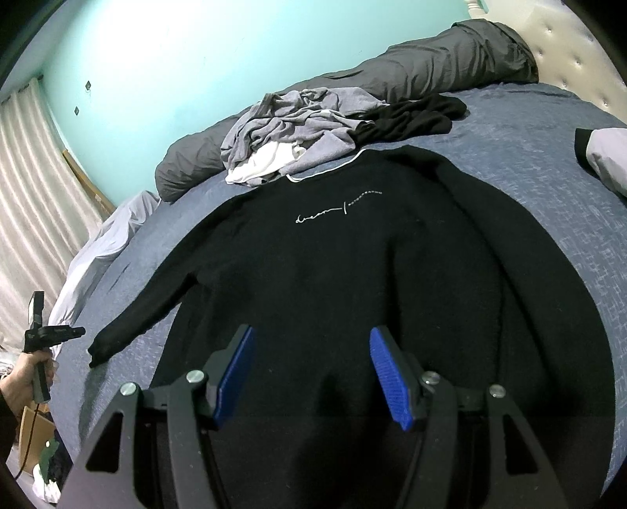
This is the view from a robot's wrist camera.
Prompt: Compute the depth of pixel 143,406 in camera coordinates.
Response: 6 cm

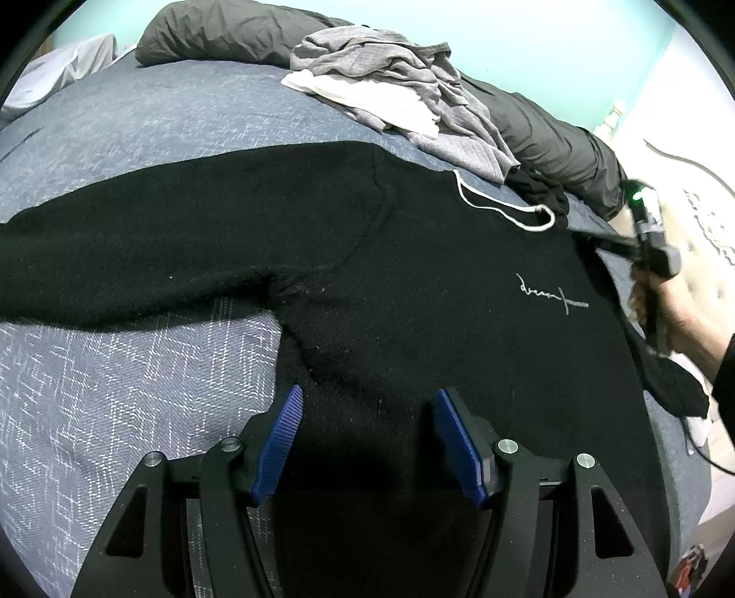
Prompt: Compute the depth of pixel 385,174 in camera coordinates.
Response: 24 cm

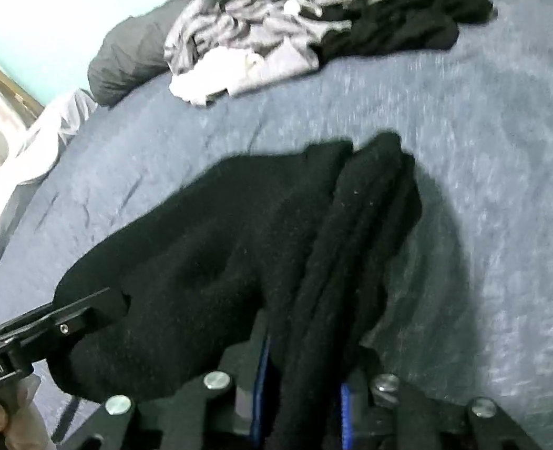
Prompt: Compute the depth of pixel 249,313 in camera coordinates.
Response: 14 cm

